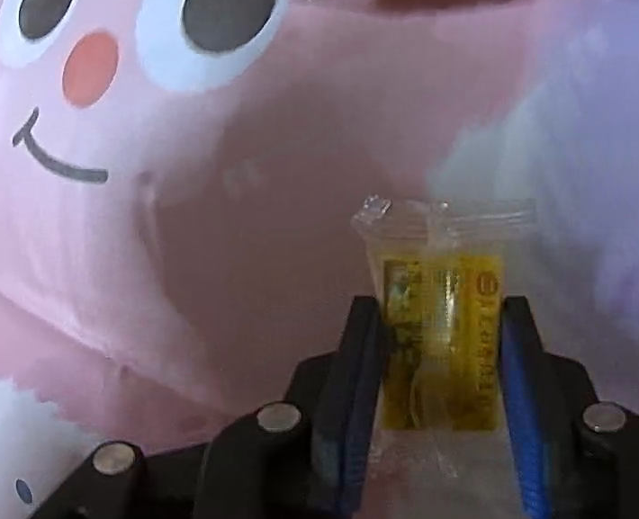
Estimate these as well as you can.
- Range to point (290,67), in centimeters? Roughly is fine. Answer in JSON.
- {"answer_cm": 18}
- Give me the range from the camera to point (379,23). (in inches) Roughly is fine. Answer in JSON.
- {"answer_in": 7}
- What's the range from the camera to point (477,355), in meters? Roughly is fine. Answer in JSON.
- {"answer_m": 0.12}
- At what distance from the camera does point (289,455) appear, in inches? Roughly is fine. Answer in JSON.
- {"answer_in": 3}
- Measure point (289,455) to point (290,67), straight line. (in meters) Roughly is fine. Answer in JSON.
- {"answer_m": 0.14}
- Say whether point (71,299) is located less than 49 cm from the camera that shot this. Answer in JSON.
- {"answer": true}
